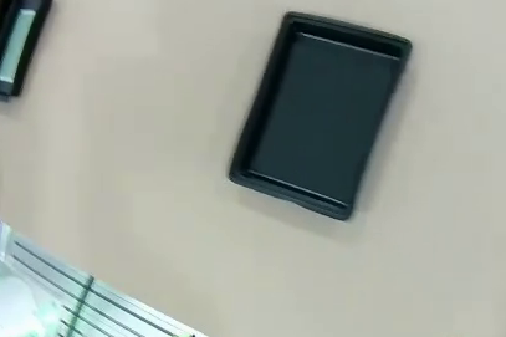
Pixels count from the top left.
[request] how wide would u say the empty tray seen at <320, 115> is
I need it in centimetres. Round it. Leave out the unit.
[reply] 13
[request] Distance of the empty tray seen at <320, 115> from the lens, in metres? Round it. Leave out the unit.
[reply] 0.46
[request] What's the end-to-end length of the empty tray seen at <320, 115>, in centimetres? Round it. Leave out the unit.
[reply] 19
